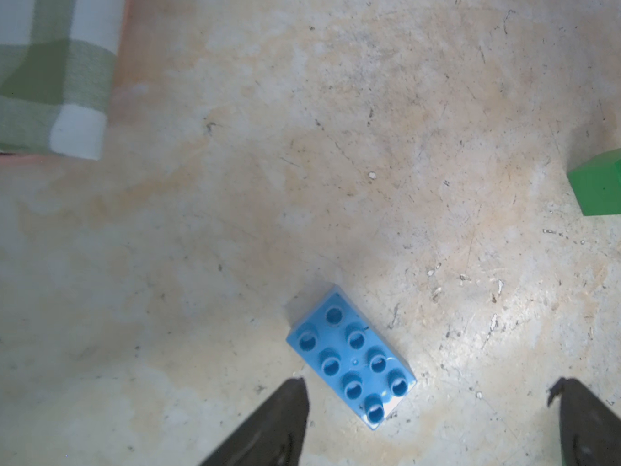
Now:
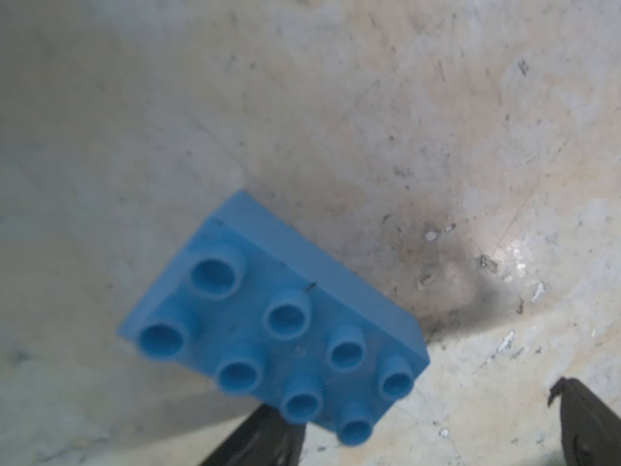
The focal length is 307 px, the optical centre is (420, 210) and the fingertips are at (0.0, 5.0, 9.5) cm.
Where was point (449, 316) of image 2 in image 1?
[455, 314]
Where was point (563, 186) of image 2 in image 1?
[488, 226]
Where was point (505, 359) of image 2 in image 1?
[497, 333]
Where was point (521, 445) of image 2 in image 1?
[536, 396]
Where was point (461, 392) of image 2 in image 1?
[479, 362]
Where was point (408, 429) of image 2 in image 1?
[455, 396]
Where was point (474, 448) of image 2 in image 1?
[503, 404]
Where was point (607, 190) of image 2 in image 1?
[513, 220]
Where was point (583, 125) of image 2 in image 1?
[486, 195]
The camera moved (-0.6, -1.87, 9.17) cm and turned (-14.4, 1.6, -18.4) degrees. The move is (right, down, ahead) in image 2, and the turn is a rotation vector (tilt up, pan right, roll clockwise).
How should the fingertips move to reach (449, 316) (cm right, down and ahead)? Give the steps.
In image 1: (455, 314)
Lens distortion: small
With the camera's turn undone = (455, 314) rotated by (14.4, -1.6, 18.4) degrees = (424, 238)
Parallax in y = 238 - 316 = -78 px
Pixels from centre = 238 - 210 = 28 px
Depth = (focal length * move down - pixels from centre * move ahead) / parallax = (307 * (-1.87) - 28 * 9.17) / (-78) = (-574.09 - 256.76) / (-78) = -830.85 / (-78) = 10.7 cm
Right of the camera: about 1.0 cm
Down from the camera: about 3.4 cm
From the fingertips = (right, down, depth) - fingertips = (1.0, 3.4, 10.7) - (0.0, 5.0, 9.5) = (1.0, -1.6, 1.2) cm
Between the fingers? no
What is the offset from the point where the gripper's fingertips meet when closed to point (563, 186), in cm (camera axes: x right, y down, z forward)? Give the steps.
In image 1: (488, 226)
Lens distortion: small
With the camera's turn undone = (488, 226) rotated by (14.4, -1.6, 18.4) degrees = (484, 169)
Parallax in x = 484 - 563 = -79 px
Pixels from centre = 484 - 420 = 64 px
Depth = (focal length * move right - pixels from centre * move ahead) / parallax = (307 * (-0.6) - 64 * 9.17) / (-79) = (-184.2 - 586.88) / (-79) = -771.08 / (-79) = 9.8 cm
Right of the camera = (x - centre x) * depth / focal length = (563 - 420) * 9.8 / 307 = 4.6 cm
Down from the camera = (y - centre y) * depth / focal length = (186 - 210) * 9.8 / 307 = -0.8 cm
From the fingertips = (right, down, depth) - fingertips = (4.6, -0.8, 9.8) - (0.0, 5.0, 9.5) = (4.6, -5.8, 0.3) cm
Between the fingers? no
